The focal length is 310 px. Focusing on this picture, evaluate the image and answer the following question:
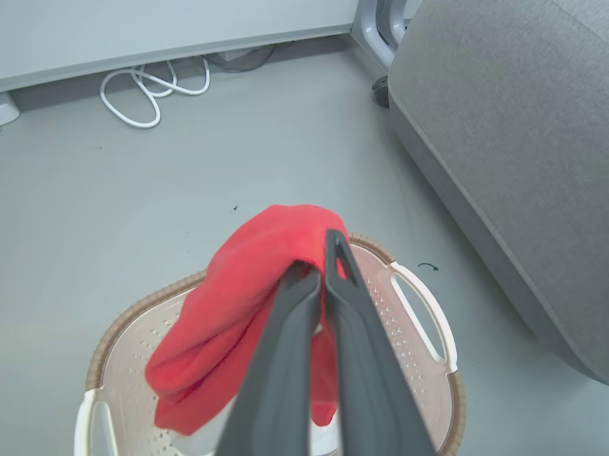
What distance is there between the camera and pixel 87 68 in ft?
1.680

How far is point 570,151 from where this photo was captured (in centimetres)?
27.6

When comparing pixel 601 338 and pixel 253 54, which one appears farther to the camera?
pixel 253 54

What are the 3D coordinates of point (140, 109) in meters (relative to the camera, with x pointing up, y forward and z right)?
(0.215, 0.572, -0.295)

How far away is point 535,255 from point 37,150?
2.428ft

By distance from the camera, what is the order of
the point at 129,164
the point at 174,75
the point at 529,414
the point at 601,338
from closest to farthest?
the point at 601,338 → the point at 529,414 → the point at 129,164 → the point at 174,75

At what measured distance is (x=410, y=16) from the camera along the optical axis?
26.75 inches

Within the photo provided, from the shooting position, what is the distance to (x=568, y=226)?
296 mm

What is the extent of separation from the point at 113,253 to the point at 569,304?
582 mm

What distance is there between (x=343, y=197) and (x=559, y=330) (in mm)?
354

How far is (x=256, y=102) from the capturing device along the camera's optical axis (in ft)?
2.022

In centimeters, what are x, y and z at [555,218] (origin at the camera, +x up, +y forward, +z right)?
(1.0, 30.6, 26.9)

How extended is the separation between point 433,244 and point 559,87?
0.970 feet

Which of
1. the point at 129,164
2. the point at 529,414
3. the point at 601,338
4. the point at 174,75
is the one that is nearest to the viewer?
the point at 601,338

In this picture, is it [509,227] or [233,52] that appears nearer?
[509,227]

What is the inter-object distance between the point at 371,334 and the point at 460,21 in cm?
43.4

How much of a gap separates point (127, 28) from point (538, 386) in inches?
32.65

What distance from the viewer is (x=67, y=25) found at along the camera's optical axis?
17.67 inches

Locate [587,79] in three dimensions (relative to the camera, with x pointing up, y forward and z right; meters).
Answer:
(0.139, 0.253, 0.262)

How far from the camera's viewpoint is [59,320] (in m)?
0.409

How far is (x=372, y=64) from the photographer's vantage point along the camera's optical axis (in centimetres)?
71.2

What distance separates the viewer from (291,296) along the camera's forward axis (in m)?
0.076
